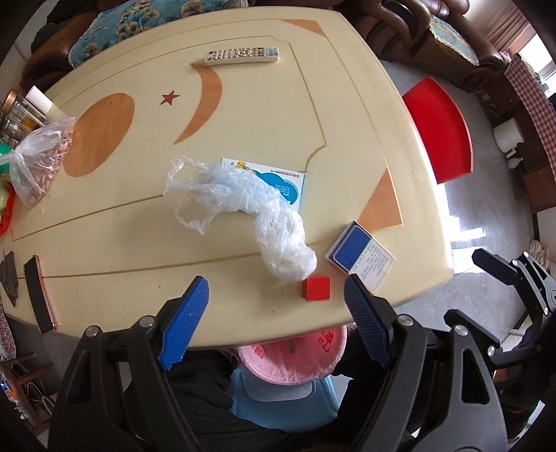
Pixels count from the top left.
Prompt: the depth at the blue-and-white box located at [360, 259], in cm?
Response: About 25.6 centimetres

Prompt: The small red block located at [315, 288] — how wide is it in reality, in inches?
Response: About 1.3 inches

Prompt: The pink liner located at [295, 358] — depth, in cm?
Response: About 52.6 centimetres

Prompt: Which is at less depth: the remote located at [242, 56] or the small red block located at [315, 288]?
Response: The small red block

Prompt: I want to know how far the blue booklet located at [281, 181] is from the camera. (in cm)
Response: About 26.6 centimetres

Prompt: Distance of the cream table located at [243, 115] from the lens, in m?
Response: About 0.300 metres

